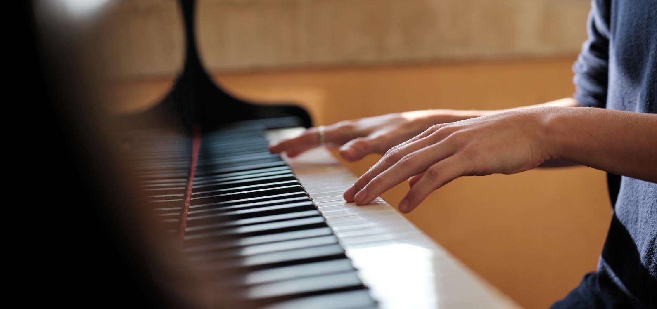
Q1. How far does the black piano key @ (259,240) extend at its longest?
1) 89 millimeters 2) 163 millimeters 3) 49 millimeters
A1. 1)

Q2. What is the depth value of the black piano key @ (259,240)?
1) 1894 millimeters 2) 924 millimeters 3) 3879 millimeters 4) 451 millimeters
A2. 4)

